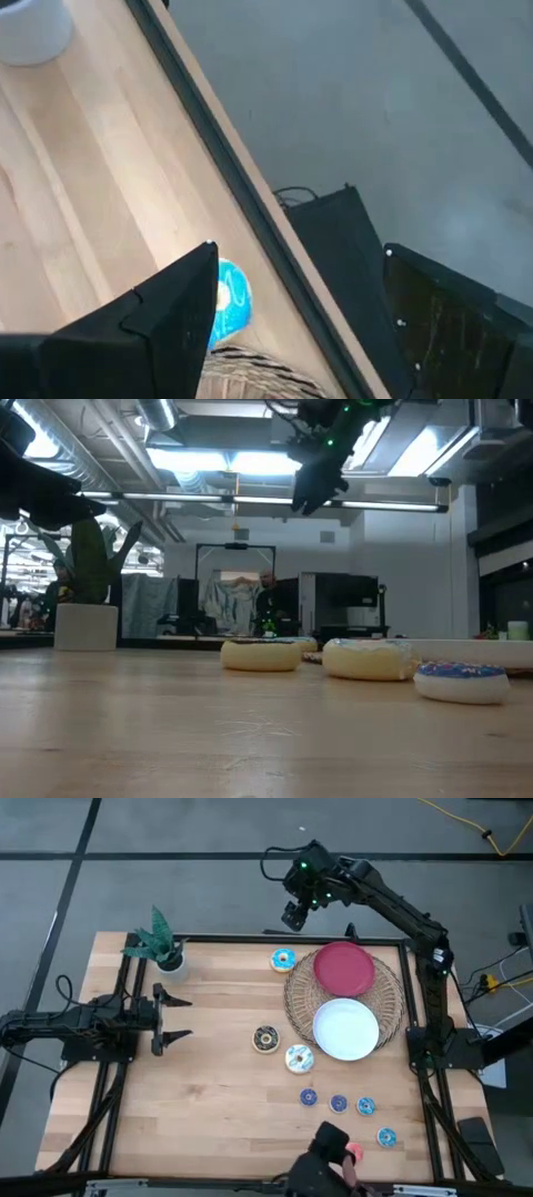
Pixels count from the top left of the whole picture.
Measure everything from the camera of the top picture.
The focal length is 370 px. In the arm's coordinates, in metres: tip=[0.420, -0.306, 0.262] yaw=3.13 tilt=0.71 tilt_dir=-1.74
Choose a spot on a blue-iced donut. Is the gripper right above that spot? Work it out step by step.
Blue-iced donut: pixel (228, 302)
Spot straight below the gripper: (238, 315)
Error right in the picture: about -0.010 m
Error up in the picture: about 0.011 m
Picture right, in the arm's axes = (cos(yaw), sin(yaw)) = (cos(3.13), sin(3.13)) = (-1.000, 0.012)
Picture up, in the arm's axes = (-sin(yaw), cos(yaw)) = (-0.012, -1.000)
Move = error right * picture right + error up * picture up = -0.010 * (-1.000, 0.012) + 0.011 * (-0.012, -1.000) = (0.010, -0.011) m
New position = tip + move = (0.420, -0.306) + (0.010, -0.011) = (0.430, -0.317) m
Distance to move = sqrt(0.010^2 + (-0.011)^2) = 0.015 m
Lined up (within 0.02 m)? 0.015 < 0.02, so yes
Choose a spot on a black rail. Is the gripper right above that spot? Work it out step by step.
Black rail: pixel (238, 173)
Spot straight below the gripper: (238, 315)
Error right in the picture: about -0.004 m
Error up in the picture: about 0.145 m
Picture right, in the arm's axes = (cos(yaw), sin(yaw)) = (cos(3.13), sin(3.13)) = (-1.000, 0.012)
Picture up, in the arm's axes = (-sin(yaw), cos(yaw)) = (-0.012, -1.000)
Move = error right * picture right + error up * picture up = -0.004 * (-1.000, 0.012) + 0.145 * (-0.012, -1.000) = (0.002, -0.145) m
New position = tip + move = (0.420, -0.306) + (0.002, -0.145) = (0.422, -0.451) m
Distance to move = sqrt(0.002^2 + (-0.145)^2) = 0.145 m
Lined up (within 0.02 m)? 0.145 >= 0.02, so no
